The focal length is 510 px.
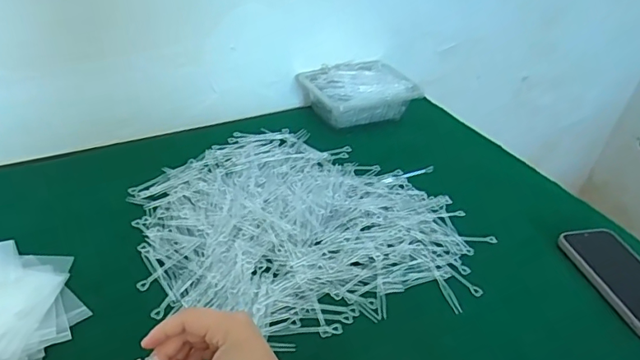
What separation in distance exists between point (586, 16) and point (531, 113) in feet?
0.771

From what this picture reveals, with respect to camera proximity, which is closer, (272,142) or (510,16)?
(272,142)

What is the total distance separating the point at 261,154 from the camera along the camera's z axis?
72.2 cm

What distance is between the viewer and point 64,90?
2.244 ft

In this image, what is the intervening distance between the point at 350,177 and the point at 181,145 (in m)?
0.253

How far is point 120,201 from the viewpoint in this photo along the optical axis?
0.619 metres

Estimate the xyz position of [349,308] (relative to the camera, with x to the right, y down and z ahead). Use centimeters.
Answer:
(3.0, 13.3, 51.9)

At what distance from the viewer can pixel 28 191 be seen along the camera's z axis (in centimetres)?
61.4

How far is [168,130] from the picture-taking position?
2.472ft

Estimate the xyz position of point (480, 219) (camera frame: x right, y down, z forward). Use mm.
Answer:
(217, 55, 700)

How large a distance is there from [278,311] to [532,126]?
3.381 feet

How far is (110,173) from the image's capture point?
66.5 centimetres

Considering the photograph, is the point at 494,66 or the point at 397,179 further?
the point at 494,66

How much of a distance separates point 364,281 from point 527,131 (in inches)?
36.63

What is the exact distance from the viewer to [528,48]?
1105 mm

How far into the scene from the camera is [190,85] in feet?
2.488

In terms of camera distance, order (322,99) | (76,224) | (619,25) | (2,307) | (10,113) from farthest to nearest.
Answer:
(619,25) > (322,99) > (10,113) > (76,224) > (2,307)

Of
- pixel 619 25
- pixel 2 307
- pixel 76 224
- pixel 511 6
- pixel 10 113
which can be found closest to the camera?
pixel 2 307

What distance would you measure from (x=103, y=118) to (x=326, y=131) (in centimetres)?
33.4

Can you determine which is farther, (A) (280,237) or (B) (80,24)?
(B) (80,24)

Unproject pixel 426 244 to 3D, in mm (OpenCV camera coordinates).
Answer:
(126, 77, 606)

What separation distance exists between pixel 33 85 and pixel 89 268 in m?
0.301

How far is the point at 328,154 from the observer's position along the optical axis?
2.428ft
